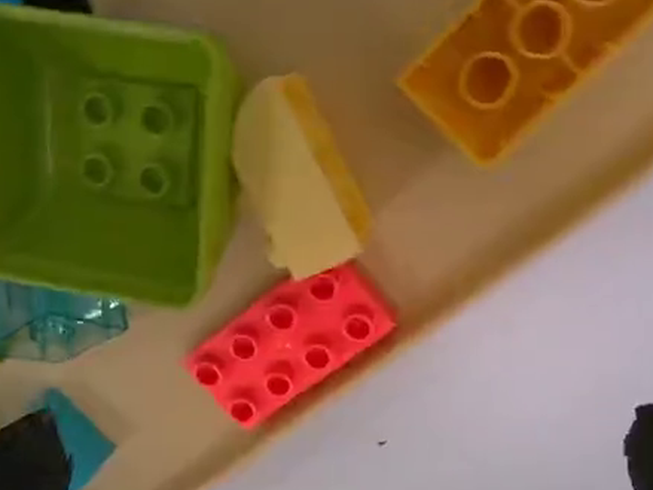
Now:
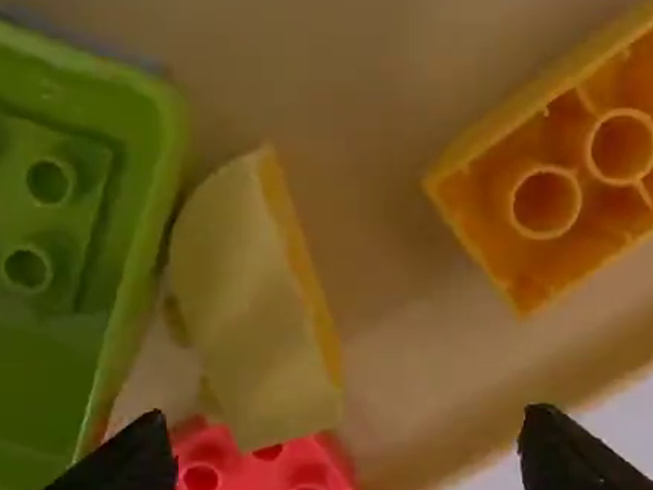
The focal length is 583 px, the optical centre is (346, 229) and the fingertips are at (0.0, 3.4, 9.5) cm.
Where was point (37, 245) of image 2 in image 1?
[157, 163]
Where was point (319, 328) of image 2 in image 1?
[339, 193]
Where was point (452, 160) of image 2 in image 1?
[415, 59]
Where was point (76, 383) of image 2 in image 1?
[192, 245]
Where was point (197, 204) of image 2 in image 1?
[243, 115]
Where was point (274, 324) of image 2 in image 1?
[308, 192]
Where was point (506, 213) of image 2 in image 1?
[460, 93]
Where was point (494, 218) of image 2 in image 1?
[455, 98]
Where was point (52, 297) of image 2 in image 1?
[172, 196]
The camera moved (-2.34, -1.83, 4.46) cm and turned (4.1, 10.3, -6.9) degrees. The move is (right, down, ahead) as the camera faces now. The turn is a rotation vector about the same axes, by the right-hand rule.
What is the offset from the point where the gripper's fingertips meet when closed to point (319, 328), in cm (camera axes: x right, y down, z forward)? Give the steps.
In image 1: (339, 193)
Lens distortion: small
Corrected for the turn = (339, 193) rotated by (-4.1, -10.3, 6.9) degrees = (235, 228)
Disparity in y = 228 - 328 = -100 px
Pixels from centre = 228 - 229 = -1 px
Depth = (focal length * move down - pixels from centre * move ahead) / disparity = (583 * (-1.83) - (-1) * 4.46) / (-100) = (-1066.89 - (-4.46)) / (-100) = -1062.43 / (-100) = 10.6 cm
Right of the camera = (x - centre x) * depth / focal length = (319 - 346) * 10.6 / 583 = -0.5 cm
Down from the camera = (y - centre y) * depth / focal length = (328 - 229) * 10.6 / 583 = 1.8 cm
Offset = (right, down, depth) - fingertips = (-0.5, 1.8, 10.6) - (0.0, 3.4, 9.5) = (-0.5, -1.6, 1.1) cm
Between the fingers? no
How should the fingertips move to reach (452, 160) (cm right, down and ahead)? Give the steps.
In image 1: (415, 59)
Lens distortion: small
Corrected for the turn = (415, 59) rotated by (-4.1, -10.3, 6.9) degrees = (327, 108)
Disparity in x = 327 - 452 = -125 px
Pixels from centre = 327 - 346 = -19 px
Depth = (focal length * move right - pixels from centre * move ahead) / disparity = (583 * (-2.34) - (-19) * 4.46) / (-125) = (-1364.22 - (-84.74)) / (-125) = -1279.48 / (-125) = 10.2 cm
Right of the camera = (x - centre x) * depth / focal length = (452 - 346) * 10.2 / 583 = 1.9 cm
Down from the camera = (y - centre y) * depth / focal length = (160 - 229) * 10.2 / 583 = -1.2 cm
Offset = (right, down, depth) - fingertips = (1.9, -1.2, 10.2) - (0.0, 3.4, 9.5) = (1.9, -4.6, 0.7) cm
Between the fingers? no
